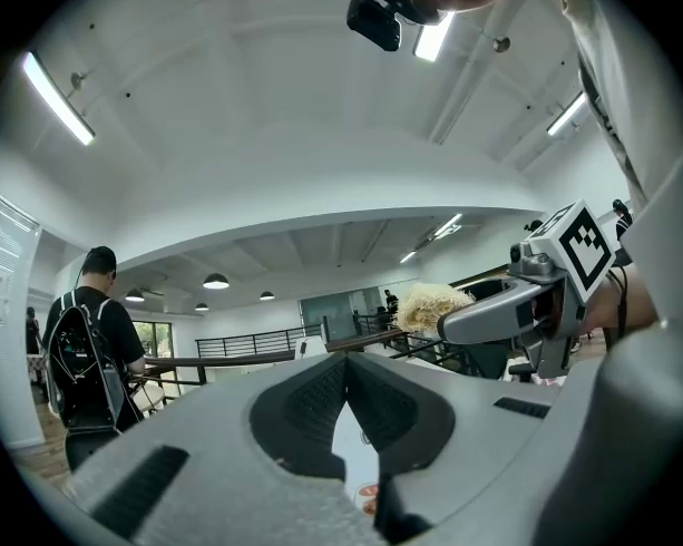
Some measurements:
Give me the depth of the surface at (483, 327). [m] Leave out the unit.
0.10
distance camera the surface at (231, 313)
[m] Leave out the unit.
5.93
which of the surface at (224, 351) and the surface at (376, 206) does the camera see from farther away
surface at (224, 351)
